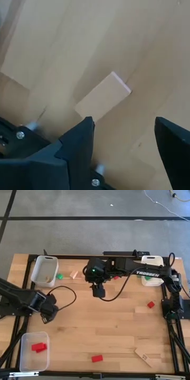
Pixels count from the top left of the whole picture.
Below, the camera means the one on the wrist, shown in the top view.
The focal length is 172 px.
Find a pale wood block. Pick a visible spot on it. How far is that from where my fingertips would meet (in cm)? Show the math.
Where the fingertips would meet: pixel (122, 126), depth ≈ 11.0 cm
Pale wood block: pixel (103, 103), depth ≈ 19.7 cm
Forward = object depth - fingertip depth = 19.7 - 11.0 = 8.7 cm
Right of the fingertips ≈ -1.4 cm
Down from the fingertips ≈ -1.1 cm
Distance = sqrt(forward^2 + right^2 + down^2) = sqrt(8.7^2 + (-1.4)^2 + (-1.1)^2) = 8.9 cm
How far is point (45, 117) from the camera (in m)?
0.218
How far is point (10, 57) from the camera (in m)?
0.204
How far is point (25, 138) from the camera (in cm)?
20.1
